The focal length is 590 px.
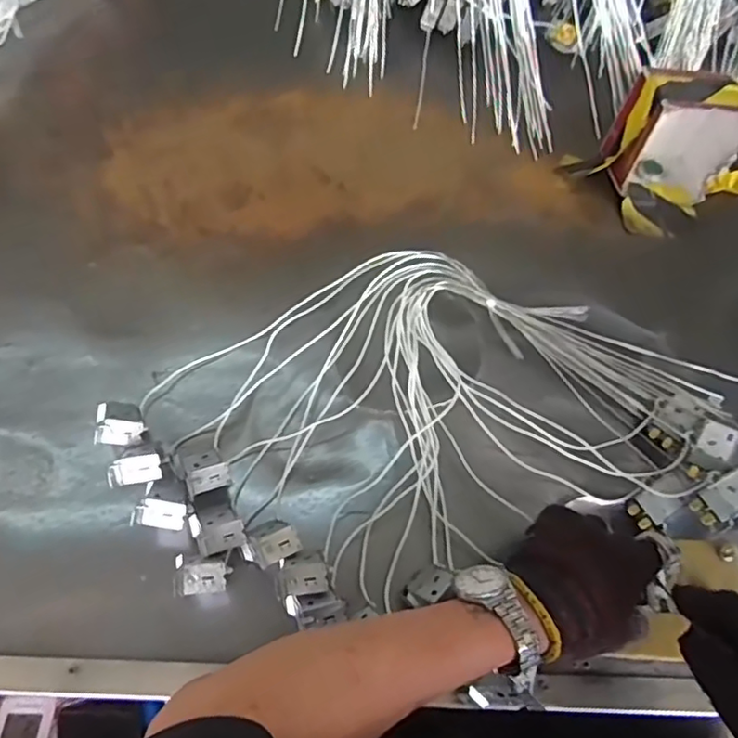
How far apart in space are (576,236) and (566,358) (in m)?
0.202

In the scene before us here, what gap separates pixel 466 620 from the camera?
1.260ft

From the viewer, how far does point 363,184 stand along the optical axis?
2.387 ft

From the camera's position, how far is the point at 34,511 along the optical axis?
49.0 cm

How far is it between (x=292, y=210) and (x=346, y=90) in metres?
0.247

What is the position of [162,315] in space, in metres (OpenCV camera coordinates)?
(-0.216, -0.056, 0.603)

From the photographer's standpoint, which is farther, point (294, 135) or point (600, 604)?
point (294, 135)

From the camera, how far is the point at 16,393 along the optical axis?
538 millimetres

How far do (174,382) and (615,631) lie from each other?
0.427 meters

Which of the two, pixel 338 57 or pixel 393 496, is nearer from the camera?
pixel 393 496

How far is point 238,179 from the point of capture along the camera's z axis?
713 mm

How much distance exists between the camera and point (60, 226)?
634 mm

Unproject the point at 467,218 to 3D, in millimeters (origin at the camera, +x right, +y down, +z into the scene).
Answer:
(110, -171, 700)

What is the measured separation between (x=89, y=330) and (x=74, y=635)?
291mm

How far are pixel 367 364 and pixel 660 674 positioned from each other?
1.153ft

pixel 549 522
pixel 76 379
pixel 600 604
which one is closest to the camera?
pixel 600 604

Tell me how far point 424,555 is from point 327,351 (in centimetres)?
21.6

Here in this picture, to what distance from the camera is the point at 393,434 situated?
552mm

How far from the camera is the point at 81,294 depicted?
0.599 meters

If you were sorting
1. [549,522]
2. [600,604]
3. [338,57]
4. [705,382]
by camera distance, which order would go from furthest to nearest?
[338,57], [705,382], [549,522], [600,604]

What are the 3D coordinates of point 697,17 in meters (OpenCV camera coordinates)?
(0.420, -0.452, 0.828)

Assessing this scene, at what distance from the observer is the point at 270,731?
29.5 cm

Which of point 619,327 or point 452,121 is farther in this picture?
point 452,121
